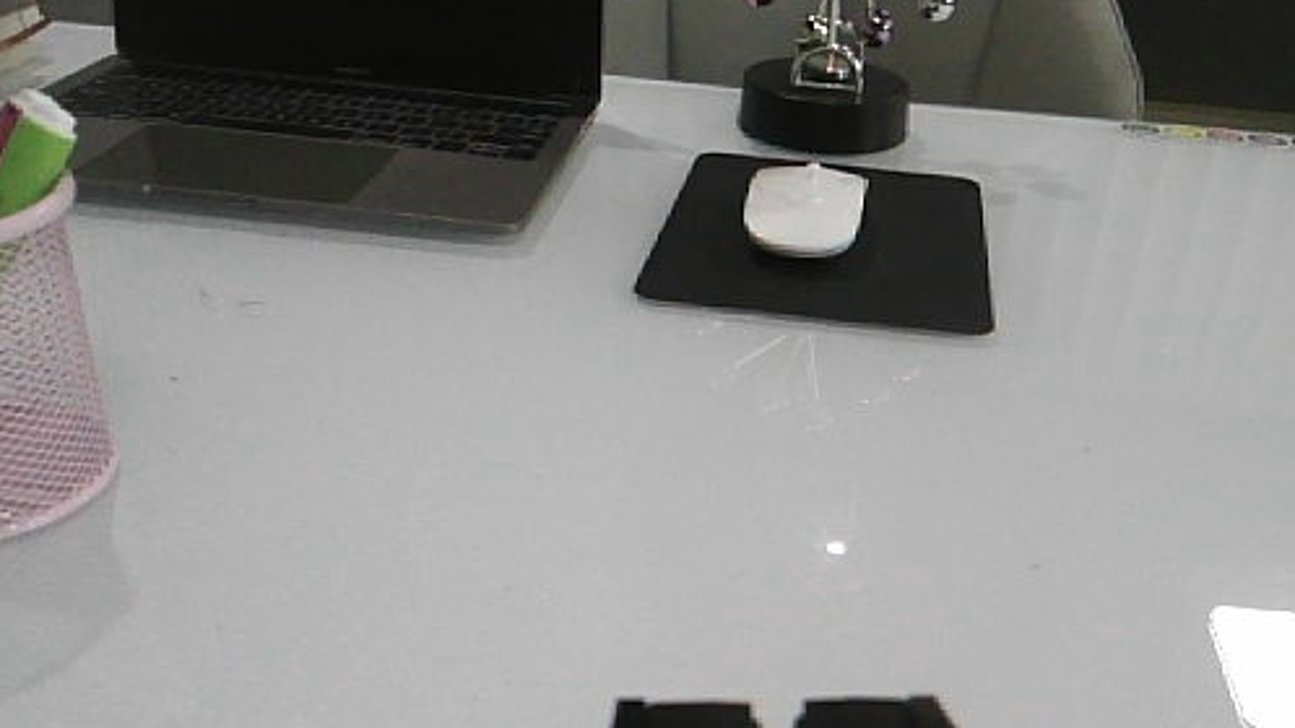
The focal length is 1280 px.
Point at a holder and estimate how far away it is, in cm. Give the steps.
Position in the image: (22, 440)
Edge pixels: (24, 211), (24, 531)
Apparent size = 531 − 211 = 320 px
Real size ≈ 10.0 cm
Distance = focal length × real size / apparent size = 1280 × 10.0 / 320 = 40.0 cm
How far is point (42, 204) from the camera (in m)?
0.373
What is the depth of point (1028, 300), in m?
0.606
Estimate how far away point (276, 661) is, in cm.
36.0
